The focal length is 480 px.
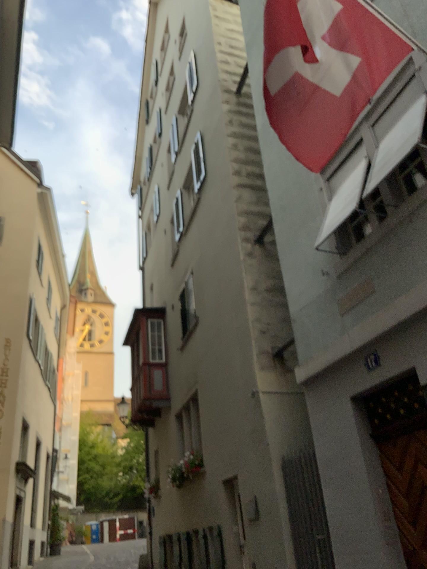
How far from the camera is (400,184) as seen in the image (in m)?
4.70

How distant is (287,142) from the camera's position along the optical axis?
320 centimetres

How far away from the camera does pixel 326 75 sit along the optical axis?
3316 mm

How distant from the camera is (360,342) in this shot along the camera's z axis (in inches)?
181

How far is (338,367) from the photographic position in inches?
197

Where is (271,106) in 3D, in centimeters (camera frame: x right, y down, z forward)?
(39, -121, 330)

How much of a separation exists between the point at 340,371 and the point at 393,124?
8.20 ft

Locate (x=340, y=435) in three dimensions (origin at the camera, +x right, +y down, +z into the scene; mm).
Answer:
(1268, 1538, 4840)

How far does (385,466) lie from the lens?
453 cm

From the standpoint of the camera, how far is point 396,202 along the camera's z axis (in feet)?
15.2

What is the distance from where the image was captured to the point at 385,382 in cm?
444

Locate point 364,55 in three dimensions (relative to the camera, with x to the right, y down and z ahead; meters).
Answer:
(1.04, -1.58, 3.34)

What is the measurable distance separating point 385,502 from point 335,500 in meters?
0.58

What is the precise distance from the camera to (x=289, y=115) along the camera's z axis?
10.6 feet
